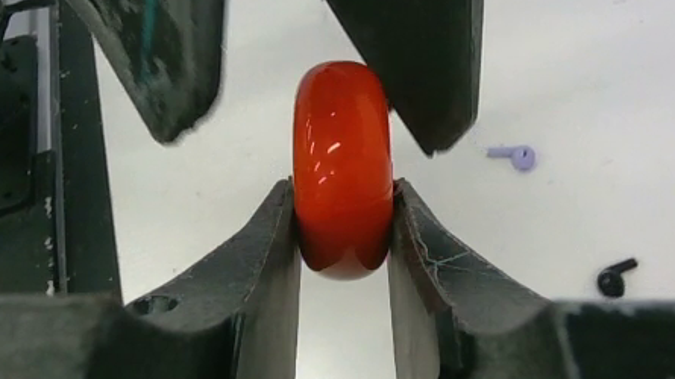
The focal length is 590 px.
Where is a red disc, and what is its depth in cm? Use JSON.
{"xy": [343, 149], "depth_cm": 11.4}
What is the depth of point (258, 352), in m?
0.073
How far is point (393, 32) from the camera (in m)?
0.137
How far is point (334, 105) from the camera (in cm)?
12.1
